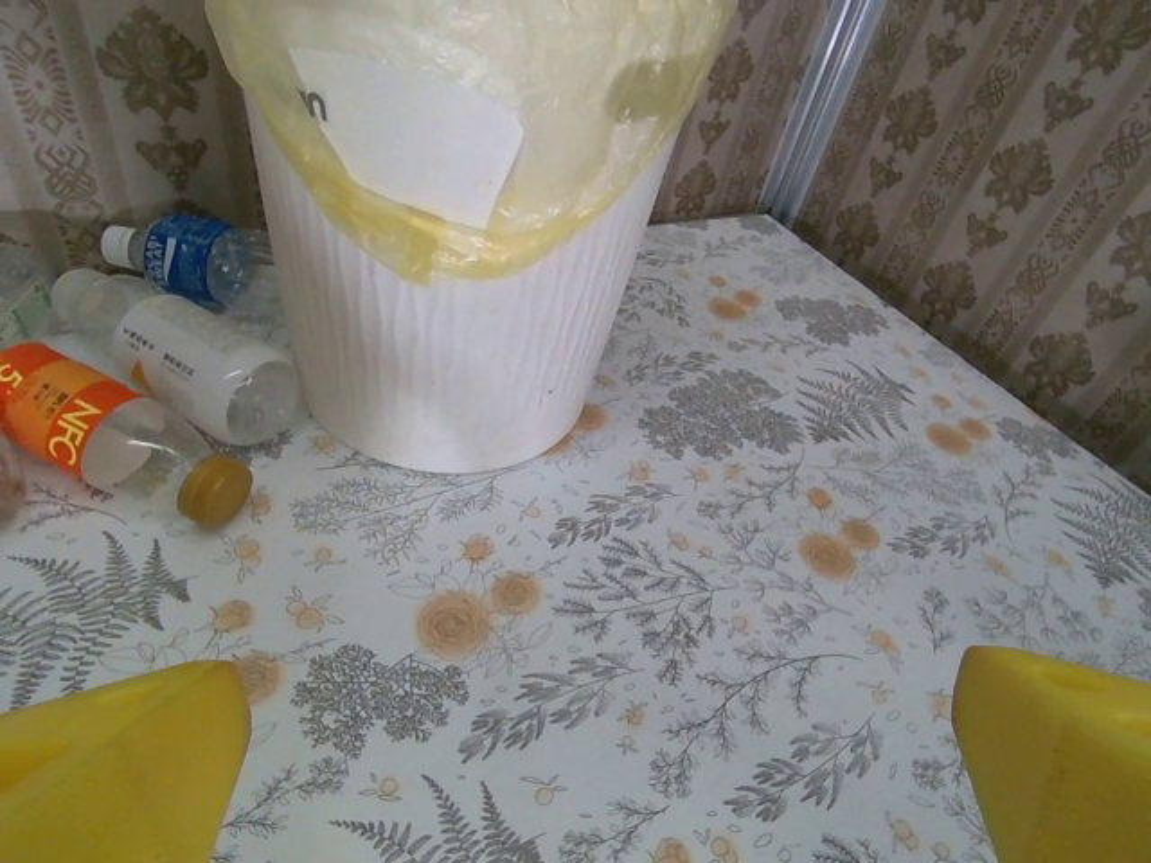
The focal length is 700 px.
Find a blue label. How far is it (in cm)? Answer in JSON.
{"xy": [177, 247], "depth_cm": 51.4}
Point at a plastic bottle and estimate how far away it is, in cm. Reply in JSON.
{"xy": [234, 385], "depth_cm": 41.2}
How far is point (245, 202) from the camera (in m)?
0.585
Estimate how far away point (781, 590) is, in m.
0.455
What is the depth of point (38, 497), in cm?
40.0
